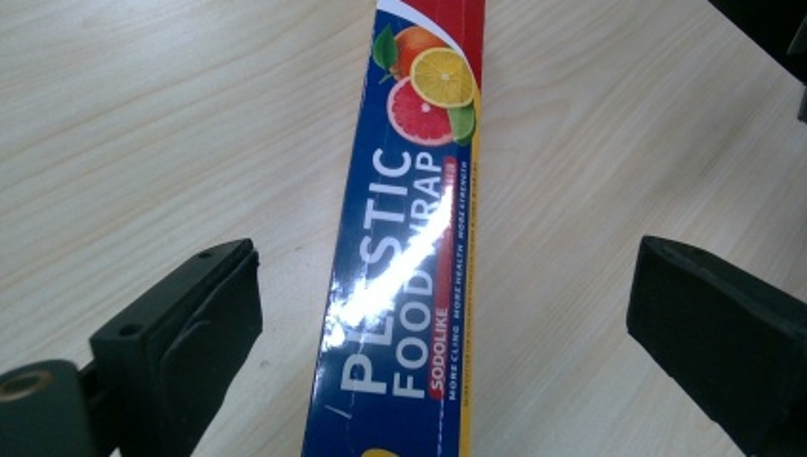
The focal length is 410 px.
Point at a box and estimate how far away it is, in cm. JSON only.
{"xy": [391, 393], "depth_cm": 12.2}
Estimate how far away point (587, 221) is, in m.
0.227
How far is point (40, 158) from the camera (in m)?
0.176
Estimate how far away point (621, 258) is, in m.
0.224
